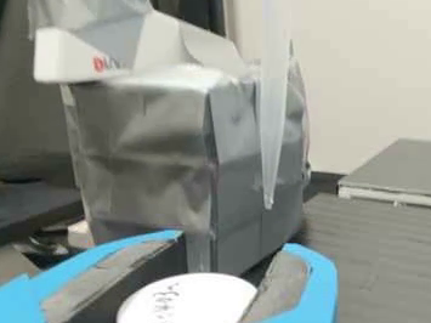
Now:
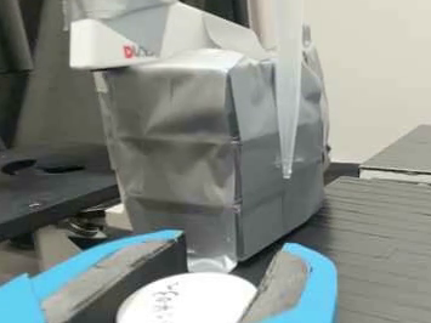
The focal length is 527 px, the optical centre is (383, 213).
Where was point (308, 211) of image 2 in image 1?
[286, 234]
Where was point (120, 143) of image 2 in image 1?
[87, 161]
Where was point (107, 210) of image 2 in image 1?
[70, 229]
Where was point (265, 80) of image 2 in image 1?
[246, 99]
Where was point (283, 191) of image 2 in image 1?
[261, 214]
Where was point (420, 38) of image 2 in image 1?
[400, 49]
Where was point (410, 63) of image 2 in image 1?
[389, 74]
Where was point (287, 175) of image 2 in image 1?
[269, 202]
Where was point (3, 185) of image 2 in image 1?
out of view
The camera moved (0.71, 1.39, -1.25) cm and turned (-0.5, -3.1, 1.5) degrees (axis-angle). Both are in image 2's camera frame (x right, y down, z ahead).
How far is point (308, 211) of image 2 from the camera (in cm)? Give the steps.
In image 1: (286, 234)
Lens distortion: small
With the camera's turn undone = (286, 234) rotated by (0.5, 3.1, -1.5) degrees = (316, 231)
Parallax in y = 231 - 211 = 20 px
Pixels from centre = 231 - 213 = 18 px
Depth = (focal length · move down - pixels from centre · move ahead) / parallax = (527 · 1.39 - 18 · (-1.25)) / 20 = (732.53 - (-22.5)) / 20 = 755.03 / 20 = 37.8 cm
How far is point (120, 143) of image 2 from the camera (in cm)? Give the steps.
In image 1: (87, 161)
Lens distortion: too large to triangulate
Estimated depth ≈ 32.0 cm
